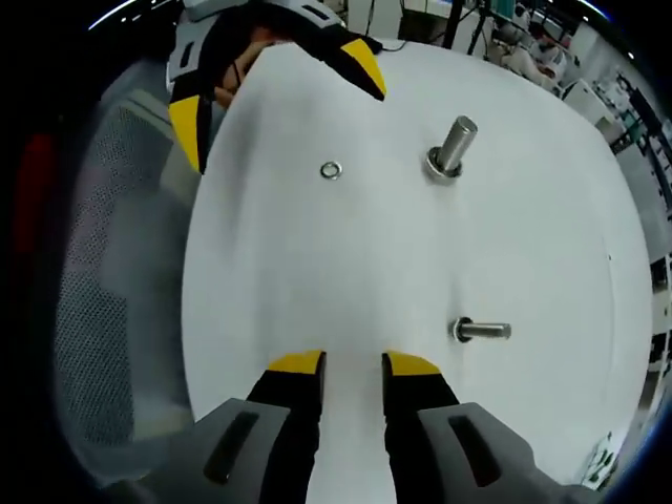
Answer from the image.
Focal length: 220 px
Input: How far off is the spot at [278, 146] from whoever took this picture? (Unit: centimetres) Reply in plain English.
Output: Seen from the camera, the spot at [278, 146] lies at a depth of 19.6 cm.
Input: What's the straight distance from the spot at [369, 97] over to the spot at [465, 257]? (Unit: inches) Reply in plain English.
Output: In the real scene, the spot at [369, 97] and the spot at [465, 257] are separated by 8.3 in, point to point.
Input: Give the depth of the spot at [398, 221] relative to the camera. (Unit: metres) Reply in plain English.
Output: The range from the camera to the spot at [398, 221] is 0.172 m.
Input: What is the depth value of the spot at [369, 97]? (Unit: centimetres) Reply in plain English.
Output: The camera sees the spot at [369, 97] at a depth of 21.6 cm.
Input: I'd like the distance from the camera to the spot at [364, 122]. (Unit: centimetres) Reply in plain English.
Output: In camera coordinates, the spot at [364, 122] has a depth of 20.3 cm.
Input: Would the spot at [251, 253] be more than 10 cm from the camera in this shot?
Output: yep
